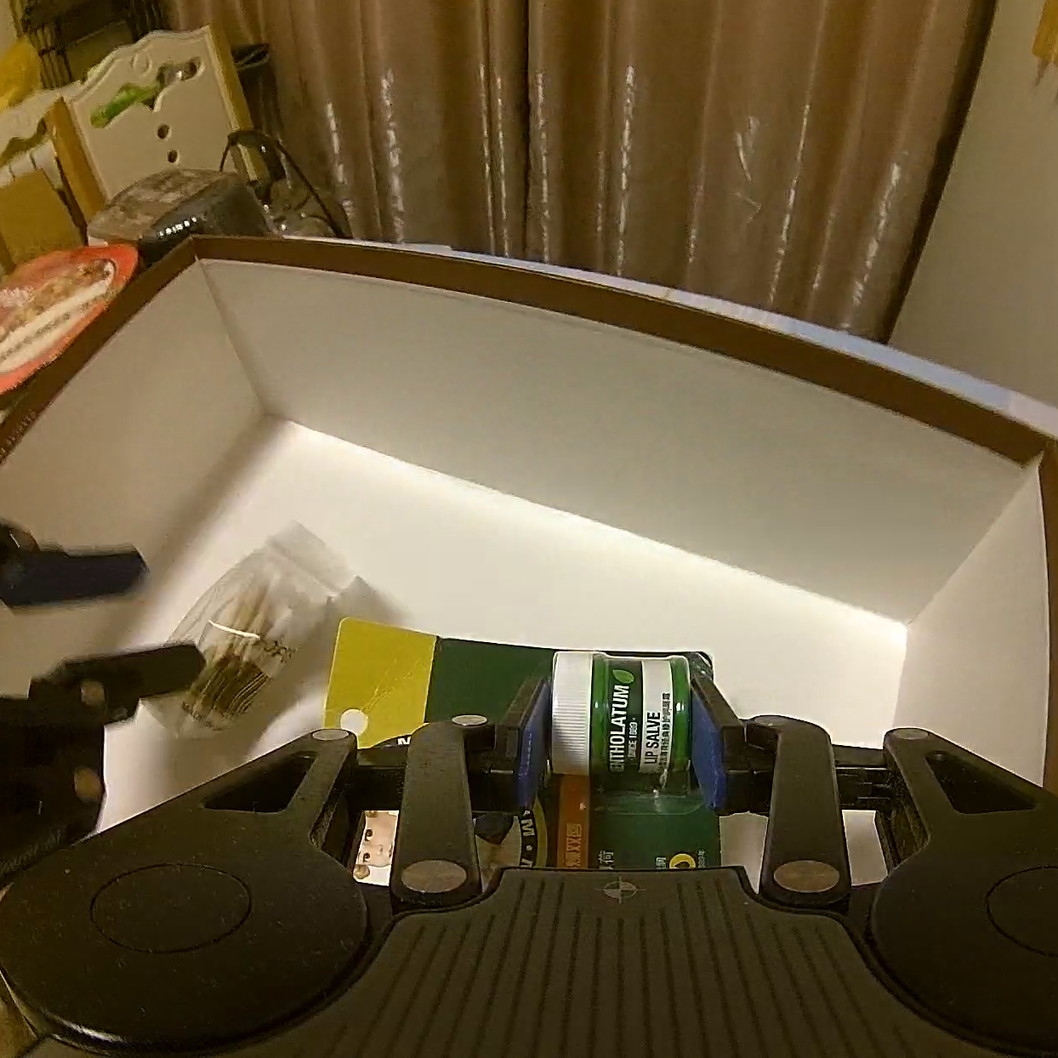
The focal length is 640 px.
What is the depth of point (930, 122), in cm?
81.9
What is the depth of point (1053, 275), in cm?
45.3
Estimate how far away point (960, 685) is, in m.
0.169
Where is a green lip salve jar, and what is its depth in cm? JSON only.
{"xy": [618, 710], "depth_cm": 13.1}
